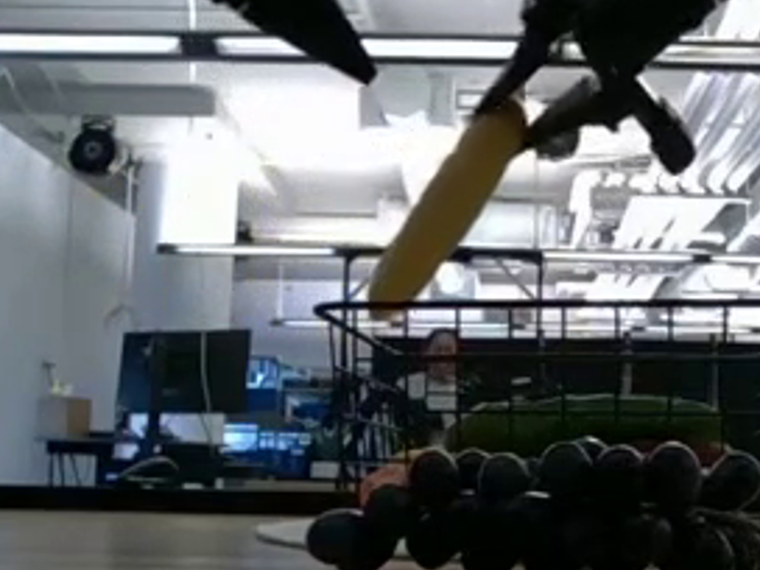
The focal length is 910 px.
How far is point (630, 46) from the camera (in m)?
0.53
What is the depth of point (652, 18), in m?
0.52
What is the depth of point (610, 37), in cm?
52.9
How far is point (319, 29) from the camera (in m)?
0.49
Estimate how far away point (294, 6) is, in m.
0.48
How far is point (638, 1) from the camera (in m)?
0.52
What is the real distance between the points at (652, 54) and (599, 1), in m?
0.05
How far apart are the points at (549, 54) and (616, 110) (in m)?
0.06
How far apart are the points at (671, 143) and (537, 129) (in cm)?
8.5
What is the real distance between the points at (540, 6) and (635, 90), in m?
0.08
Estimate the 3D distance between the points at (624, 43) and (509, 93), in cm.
7.7
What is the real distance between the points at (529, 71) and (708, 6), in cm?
10.9
